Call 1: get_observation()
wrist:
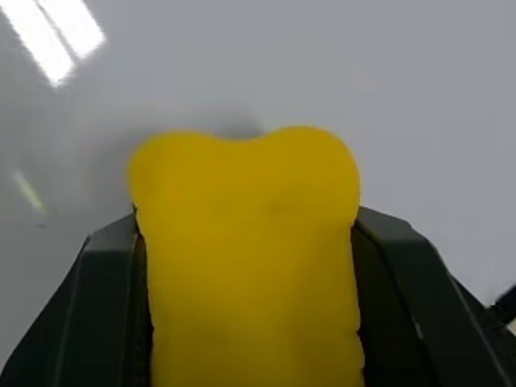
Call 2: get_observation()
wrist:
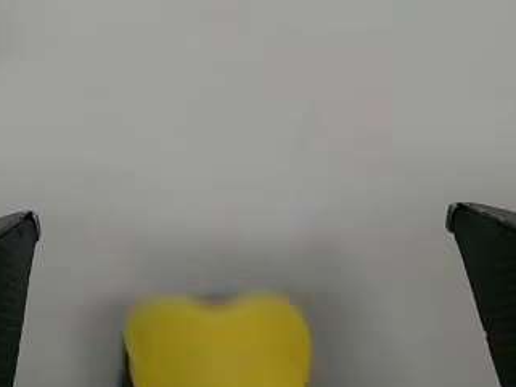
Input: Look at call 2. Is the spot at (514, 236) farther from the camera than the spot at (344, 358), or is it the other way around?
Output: The spot at (344, 358).
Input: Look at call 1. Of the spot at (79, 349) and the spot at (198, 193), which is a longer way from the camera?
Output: The spot at (198, 193).
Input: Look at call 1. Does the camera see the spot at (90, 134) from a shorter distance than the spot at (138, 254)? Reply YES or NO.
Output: NO.
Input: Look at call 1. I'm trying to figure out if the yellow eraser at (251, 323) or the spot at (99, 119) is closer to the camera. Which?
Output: The yellow eraser at (251, 323).
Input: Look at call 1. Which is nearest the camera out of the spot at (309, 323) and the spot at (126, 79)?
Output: The spot at (309, 323).
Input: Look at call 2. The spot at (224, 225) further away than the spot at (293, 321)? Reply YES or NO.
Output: YES.
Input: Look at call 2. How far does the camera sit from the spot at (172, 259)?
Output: About 0.14m.
